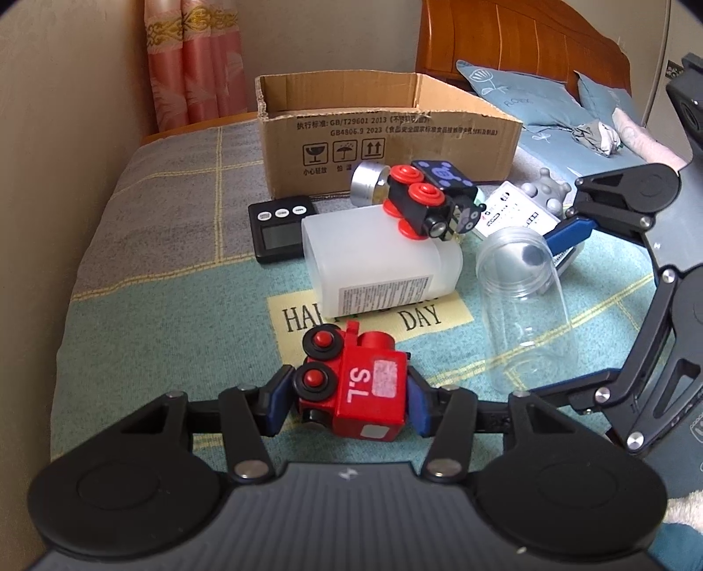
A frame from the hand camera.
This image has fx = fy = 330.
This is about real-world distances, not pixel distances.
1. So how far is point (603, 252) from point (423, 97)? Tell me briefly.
About 35.1 cm apart.
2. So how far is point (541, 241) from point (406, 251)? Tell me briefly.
About 8.8 cm apart.
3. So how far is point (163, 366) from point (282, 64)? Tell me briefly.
About 128.0 cm apart.
